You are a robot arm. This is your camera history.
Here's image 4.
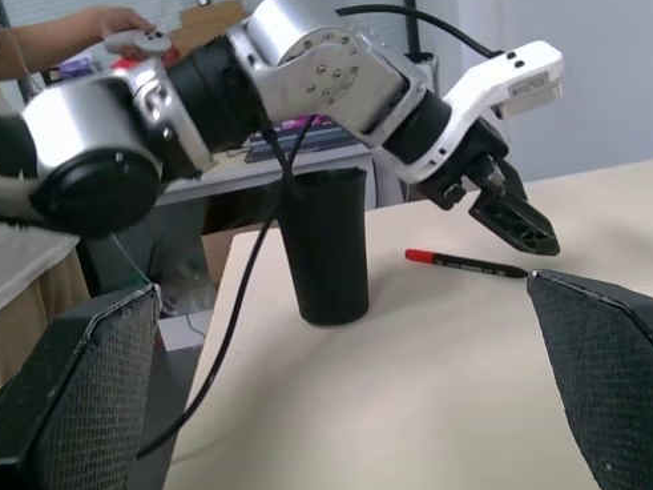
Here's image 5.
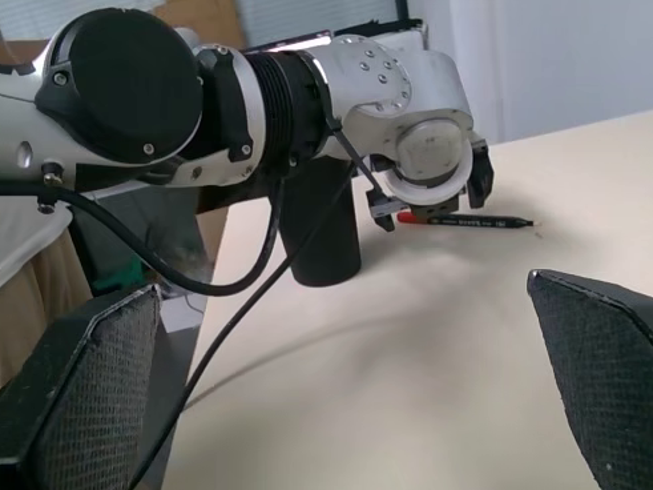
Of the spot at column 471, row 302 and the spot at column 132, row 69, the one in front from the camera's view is the spot at column 132, row 69.
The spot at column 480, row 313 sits 373 millimeters from the camera.
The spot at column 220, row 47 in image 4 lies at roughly 311 millimeters from the camera.
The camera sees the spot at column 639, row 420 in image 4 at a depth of 72 millimeters.
